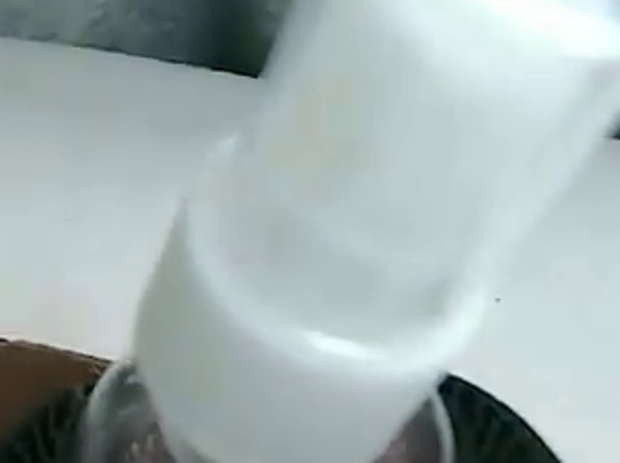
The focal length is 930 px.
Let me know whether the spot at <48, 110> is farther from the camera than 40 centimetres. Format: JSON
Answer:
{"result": false}
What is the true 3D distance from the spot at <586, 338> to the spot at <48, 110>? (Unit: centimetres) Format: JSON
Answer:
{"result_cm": 16.8}
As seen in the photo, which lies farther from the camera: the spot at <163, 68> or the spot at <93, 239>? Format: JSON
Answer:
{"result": "spot at <163, 68>"}
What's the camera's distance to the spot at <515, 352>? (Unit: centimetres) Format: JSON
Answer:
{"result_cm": 22.7}
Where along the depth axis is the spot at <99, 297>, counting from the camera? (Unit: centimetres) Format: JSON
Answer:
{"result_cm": 23.0}
